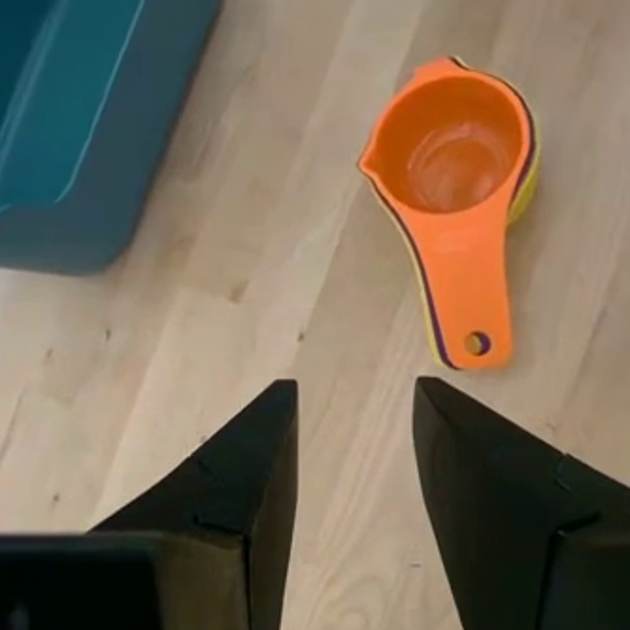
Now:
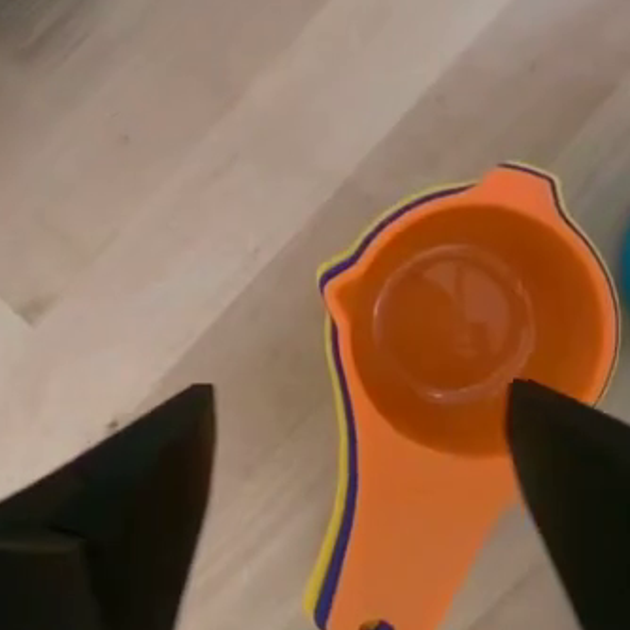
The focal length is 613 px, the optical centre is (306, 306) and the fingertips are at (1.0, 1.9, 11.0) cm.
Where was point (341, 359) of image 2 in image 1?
[382, 194]
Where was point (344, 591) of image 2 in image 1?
[443, 324]
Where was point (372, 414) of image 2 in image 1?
[410, 211]
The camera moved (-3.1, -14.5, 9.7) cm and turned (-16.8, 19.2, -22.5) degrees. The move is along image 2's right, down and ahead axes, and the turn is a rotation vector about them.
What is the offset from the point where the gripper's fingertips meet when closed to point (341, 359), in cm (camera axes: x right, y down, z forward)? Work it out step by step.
Same point in image 1: (382, 194)
Lens distortion: small
Corrected for the turn = (382, 194) rotated by (16.8, -19.2, 22.5) degrees = (255, -5)
Disparity in y = -5 - 359 = -364 px
Pixels from centre = -5 - 306 = -311 px
Depth = (focal length * move down - pixels from centre * move ahead) / disparity = (613 * (-14.5) - (-311) * 9.7) / (-364) = (-8888.5 - (-3016.7)) / (-364) = -5871.8 / (-364) = 16.1 cm
Right of the camera = (x - centre x) * depth / focal length = (341 - 306) * 16.1 / 613 = 0.9 cm
Down from the camera = (y - centre y) * depth / focal length = (359 - 306) * 16.1 / 613 = 1.4 cm
Offset = (right, down, depth) - fingertips = (0.9, 1.4, 16.1) - (1.0, 1.9, 11.0) = (-0.1, -0.5, 5.1) cm
Between the fingers? no
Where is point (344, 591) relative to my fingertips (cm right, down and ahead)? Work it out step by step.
Same point in image 1: (443, 324)
Lens distortion: small
Corrected for the turn = (443, 324) rotated by (16.8, -19.2, 22.5) degrees = (258, 156)
Disparity in y = 156 - 591 = -435 px
Pixels from centre = 156 - 306 = -150 px
Depth = (focal length * move down - pixels from centre * move ahead) / disparity = (613 * (-14.5) - (-150) * 9.7) / (-435) = (-8888.5 - (-1455)) / (-435) = -7433.5 / (-435) = 17.1 cm
Right of the camera = (x - centre x) * depth / focal length = (344 - 306) * 17.1 / 613 = 1.1 cm
Down from the camera = (y - centre y) * depth / focal length = (591 - 306) * 17.1 / 613 = 8.0 cm
Offset = (right, down, depth) - fingertips = (1.1, 8.0, 17.1) - (1.0, 1.9, 11.0) = (0.1, 6.1, 6.1) cm
Between the fingers? no
